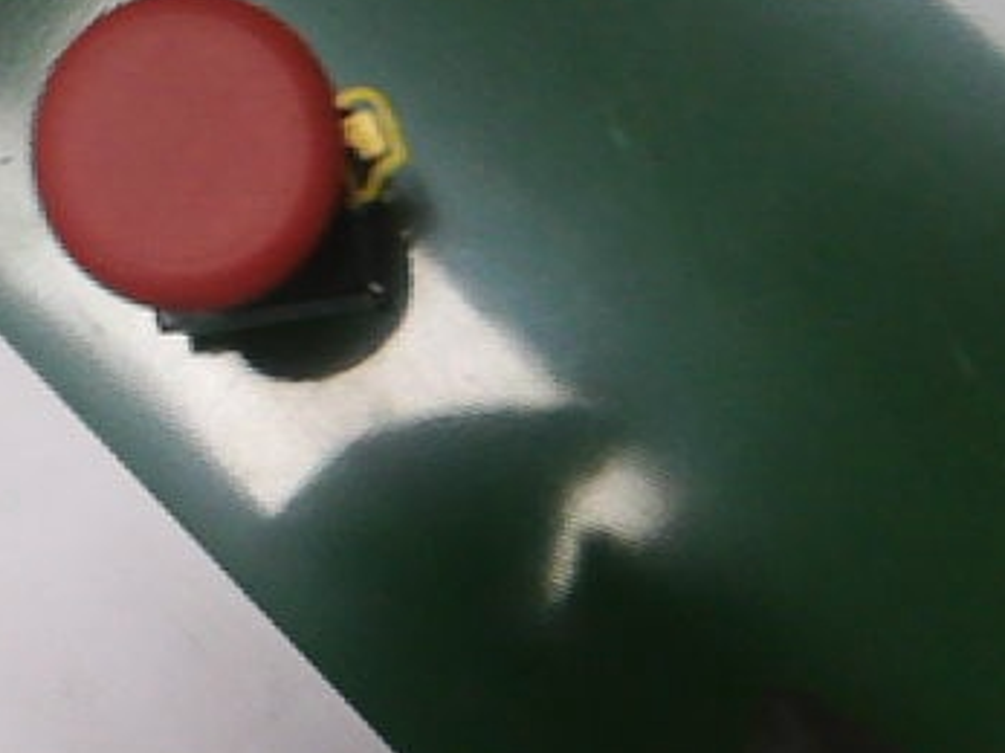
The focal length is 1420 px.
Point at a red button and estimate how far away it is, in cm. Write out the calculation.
Position in the image: (186, 120)
Opposite edges: (36, 150), (343, 150)
Span in pixels = 343 − 36 = 307 px
True span ≈ 3.3 cm
Depth = focal length × true span / span in pixels = 1420 × 3.3 / 307 = 15.3 cm
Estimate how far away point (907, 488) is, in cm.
20.7
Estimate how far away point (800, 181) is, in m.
0.207
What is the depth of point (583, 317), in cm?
21.3
